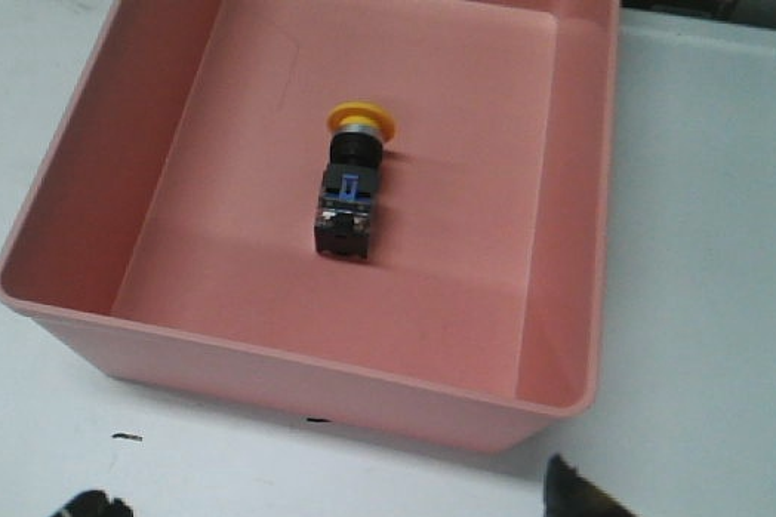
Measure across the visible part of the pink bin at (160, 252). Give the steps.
True span ≈ 23.7 cm
Edge pixels: (30, 196), (605, 228)
Span in the image = √((605 - 30)² + (228 - 196)²) = 576 px
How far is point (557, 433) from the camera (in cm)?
36.7
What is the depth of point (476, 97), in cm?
44.7
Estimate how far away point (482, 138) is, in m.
0.435
